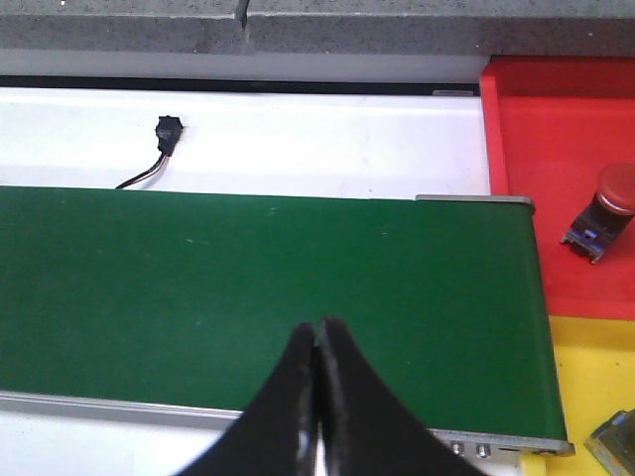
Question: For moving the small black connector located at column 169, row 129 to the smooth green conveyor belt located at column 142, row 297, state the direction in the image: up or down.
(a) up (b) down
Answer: (b)

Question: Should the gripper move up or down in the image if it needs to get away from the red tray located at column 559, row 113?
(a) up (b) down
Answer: (b)

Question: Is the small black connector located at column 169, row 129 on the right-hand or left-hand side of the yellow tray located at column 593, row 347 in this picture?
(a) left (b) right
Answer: (a)

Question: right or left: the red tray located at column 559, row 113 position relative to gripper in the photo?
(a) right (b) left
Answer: (a)

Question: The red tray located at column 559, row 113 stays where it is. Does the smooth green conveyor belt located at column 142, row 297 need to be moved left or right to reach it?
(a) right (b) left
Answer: (a)

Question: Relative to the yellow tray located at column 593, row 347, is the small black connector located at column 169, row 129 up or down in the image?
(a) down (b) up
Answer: (b)

